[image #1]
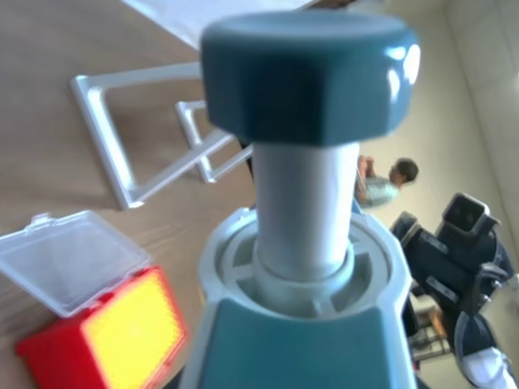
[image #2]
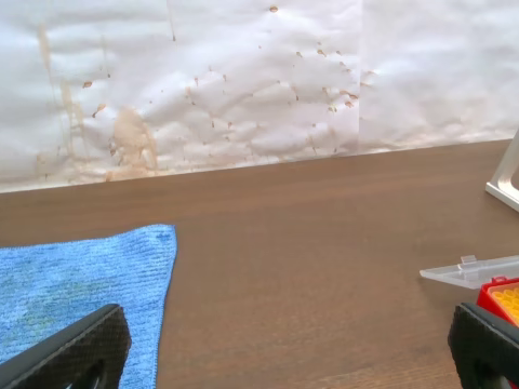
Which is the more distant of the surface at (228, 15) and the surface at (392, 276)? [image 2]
The surface at (228, 15)
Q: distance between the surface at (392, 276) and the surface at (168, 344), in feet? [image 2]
About 0.7 feet
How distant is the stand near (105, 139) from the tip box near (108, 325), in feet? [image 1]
About 0.8 feet
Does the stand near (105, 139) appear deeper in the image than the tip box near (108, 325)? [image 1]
Yep
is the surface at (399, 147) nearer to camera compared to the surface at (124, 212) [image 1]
Nope
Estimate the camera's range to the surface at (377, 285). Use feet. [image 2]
About 1.1 feet
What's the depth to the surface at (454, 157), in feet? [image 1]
About 10.9 feet
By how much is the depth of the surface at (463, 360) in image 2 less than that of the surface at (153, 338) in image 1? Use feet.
0.8 feet
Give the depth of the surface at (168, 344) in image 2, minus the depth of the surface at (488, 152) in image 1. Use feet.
-9.8 feet
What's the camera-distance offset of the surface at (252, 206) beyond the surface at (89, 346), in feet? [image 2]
About 1.4 feet
